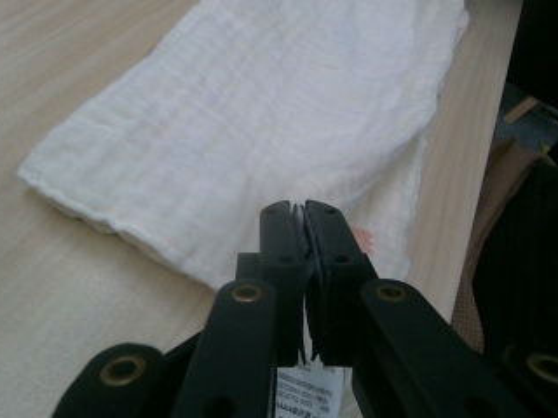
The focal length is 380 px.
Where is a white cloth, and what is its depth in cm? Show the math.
Location: (272, 108)
Edge pixels: (39, 144), (424, 144)
Size in pixels = 424 - 39 = 385 px
Actual size ≈ 17.7 cm
Depth = focal length * actual size / size in pixels = 380 * 17.7 / 385 = 17.5 cm
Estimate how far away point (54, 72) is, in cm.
15.9
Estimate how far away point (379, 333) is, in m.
0.064
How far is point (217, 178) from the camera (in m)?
0.154
